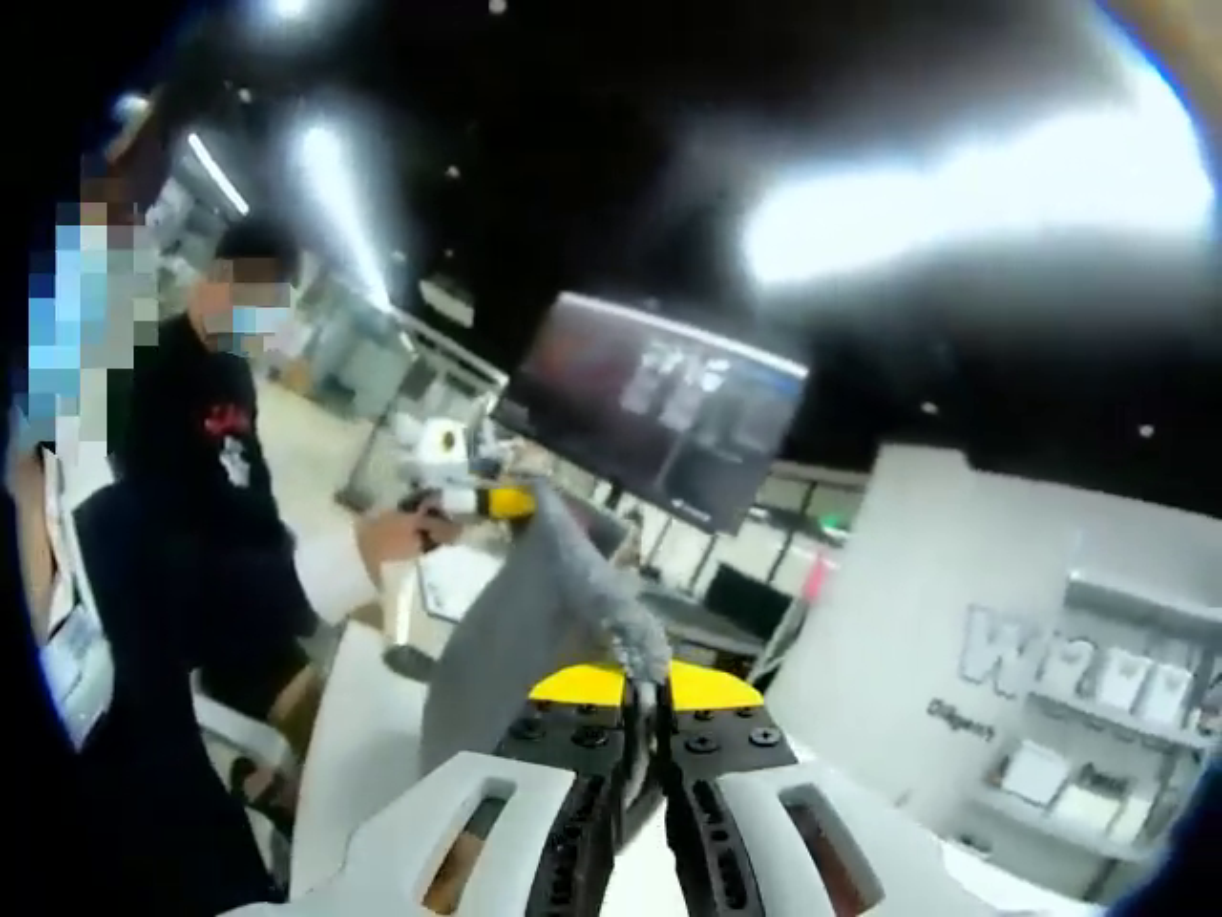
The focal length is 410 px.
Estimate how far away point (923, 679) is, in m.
1.89
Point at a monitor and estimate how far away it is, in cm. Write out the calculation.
Position in the image: (669, 409)
Edge pixels: (611, 479), (688, 325)
Size in the image = √((688 − 611)² + (479 − 325)²) = 172 px
Real size ≈ 34.3 cm
Distance = focal length × real size / size in the image = 410 × 34.3 / 172 = 81.8 cm
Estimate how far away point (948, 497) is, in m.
2.28
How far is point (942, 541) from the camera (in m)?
2.21
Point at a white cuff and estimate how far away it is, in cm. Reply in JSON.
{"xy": [333, 574], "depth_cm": 36.8}
